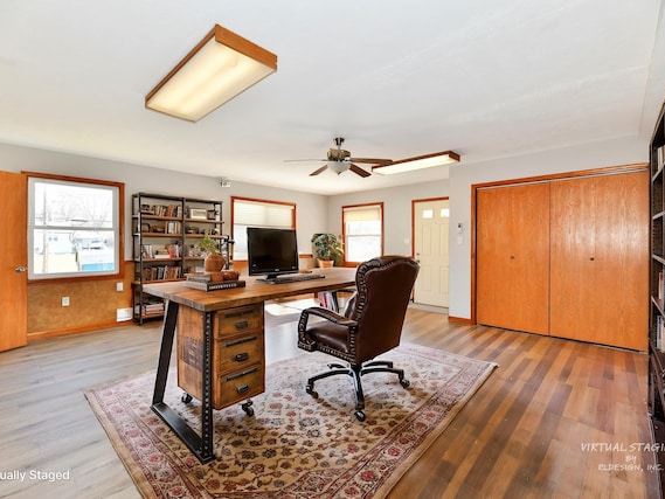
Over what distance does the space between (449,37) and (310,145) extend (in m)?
2.24

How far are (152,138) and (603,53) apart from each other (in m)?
4.04

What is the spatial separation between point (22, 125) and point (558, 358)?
19.5 ft

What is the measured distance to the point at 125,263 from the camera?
15.6 ft

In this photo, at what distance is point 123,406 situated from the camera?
7.69ft

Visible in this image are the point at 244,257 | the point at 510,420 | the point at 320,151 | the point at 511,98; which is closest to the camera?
the point at 510,420

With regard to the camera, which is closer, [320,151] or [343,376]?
[343,376]

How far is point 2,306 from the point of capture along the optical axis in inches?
138

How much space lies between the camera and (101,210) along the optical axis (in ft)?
14.9

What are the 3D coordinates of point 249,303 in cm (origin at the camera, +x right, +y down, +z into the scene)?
(-48, 31, 186)

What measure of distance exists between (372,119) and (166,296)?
7.54 ft

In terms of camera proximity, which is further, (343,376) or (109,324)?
(109,324)

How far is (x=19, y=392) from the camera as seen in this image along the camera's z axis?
2556 mm

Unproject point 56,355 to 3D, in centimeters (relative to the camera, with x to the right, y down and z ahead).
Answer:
(-288, 111, 340)

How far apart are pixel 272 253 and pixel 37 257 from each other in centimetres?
354

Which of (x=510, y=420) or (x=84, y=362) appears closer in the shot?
(x=510, y=420)

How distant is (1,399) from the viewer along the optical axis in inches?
96.0

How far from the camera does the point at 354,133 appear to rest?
134 inches

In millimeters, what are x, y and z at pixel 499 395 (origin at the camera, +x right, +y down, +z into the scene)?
(1315, 1149, 2508)

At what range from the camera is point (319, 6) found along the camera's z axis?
5.19ft

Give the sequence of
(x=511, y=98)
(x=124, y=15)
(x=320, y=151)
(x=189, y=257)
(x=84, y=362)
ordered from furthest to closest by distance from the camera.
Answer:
1. (x=189, y=257)
2. (x=320, y=151)
3. (x=84, y=362)
4. (x=511, y=98)
5. (x=124, y=15)

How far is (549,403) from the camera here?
237cm

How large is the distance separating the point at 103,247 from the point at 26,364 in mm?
1835
